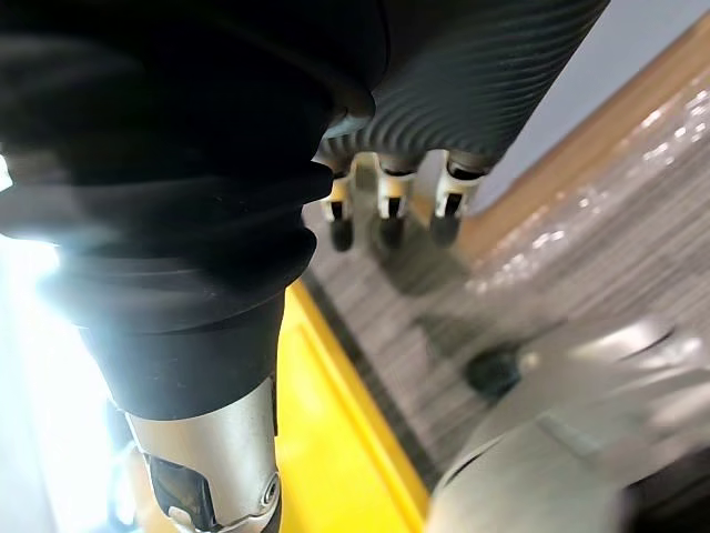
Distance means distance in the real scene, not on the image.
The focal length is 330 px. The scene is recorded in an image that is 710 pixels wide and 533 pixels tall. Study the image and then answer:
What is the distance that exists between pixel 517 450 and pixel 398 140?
11.7cm

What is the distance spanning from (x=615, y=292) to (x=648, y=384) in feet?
1.403

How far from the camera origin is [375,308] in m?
0.657

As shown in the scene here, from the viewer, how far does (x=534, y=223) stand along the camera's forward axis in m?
0.544

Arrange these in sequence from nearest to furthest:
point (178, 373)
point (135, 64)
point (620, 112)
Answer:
1. point (135, 64)
2. point (178, 373)
3. point (620, 112)

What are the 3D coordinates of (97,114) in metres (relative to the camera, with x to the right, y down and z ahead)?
(-0.031, -0.021, 0.043)

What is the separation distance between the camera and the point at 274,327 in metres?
0.076

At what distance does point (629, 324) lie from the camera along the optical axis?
234 mm

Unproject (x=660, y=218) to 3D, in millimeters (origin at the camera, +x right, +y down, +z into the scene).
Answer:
(450, -89, 477)

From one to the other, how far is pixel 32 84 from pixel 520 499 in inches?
5.45

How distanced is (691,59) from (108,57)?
2.237ft

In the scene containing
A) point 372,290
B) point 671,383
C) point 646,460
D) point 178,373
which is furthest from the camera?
point 372,290

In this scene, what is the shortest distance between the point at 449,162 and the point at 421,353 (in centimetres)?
53.3

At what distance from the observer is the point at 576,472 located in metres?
0.106

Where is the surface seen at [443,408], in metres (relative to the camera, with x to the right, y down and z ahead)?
(0.170, 0.220, 0.585)

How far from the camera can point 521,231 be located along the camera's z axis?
551 millimetres

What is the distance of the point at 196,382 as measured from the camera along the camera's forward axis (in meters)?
0.070

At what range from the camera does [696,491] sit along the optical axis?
8.9 cm

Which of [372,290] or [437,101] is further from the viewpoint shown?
[372,290]

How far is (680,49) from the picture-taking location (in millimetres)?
392

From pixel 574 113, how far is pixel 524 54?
1.403ft

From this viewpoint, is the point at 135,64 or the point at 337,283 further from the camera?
the point at 337,283
